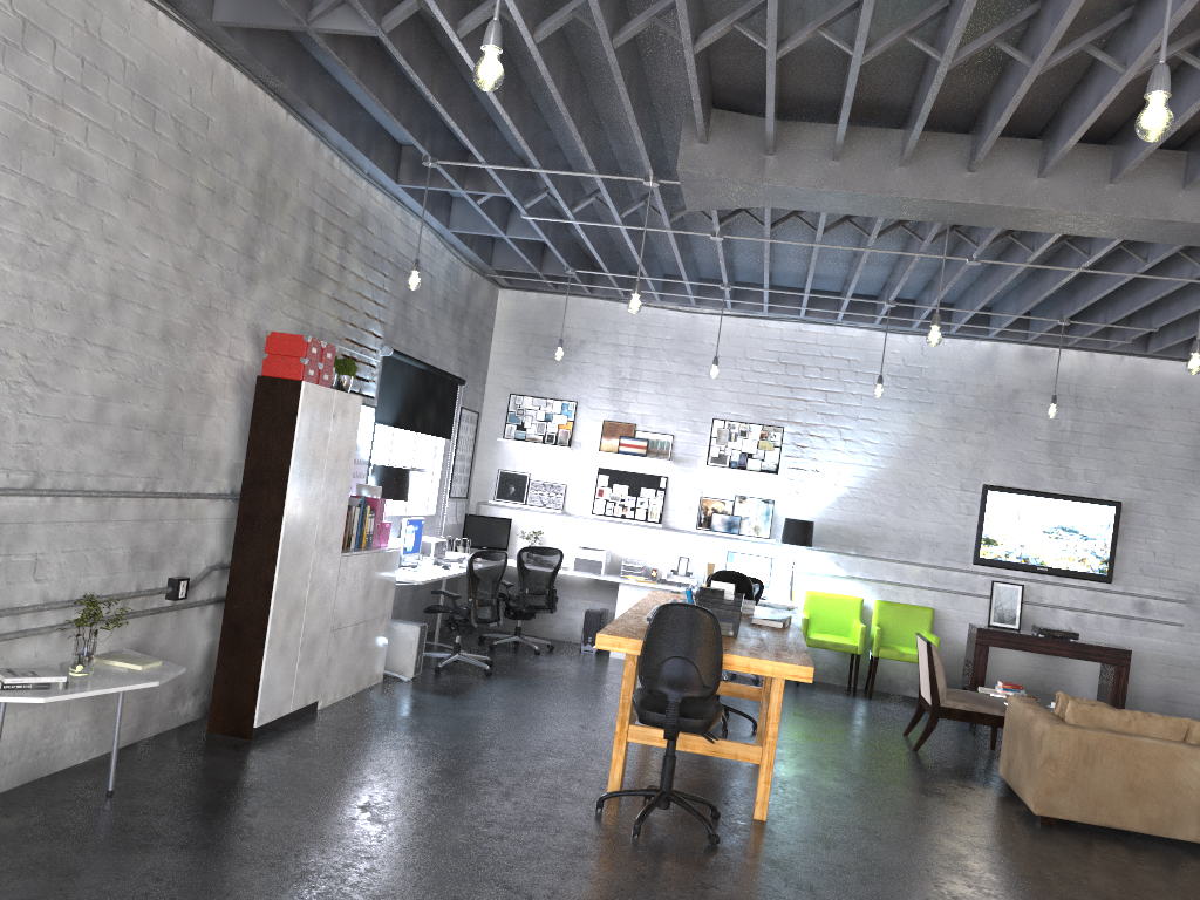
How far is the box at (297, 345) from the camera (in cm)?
601.4
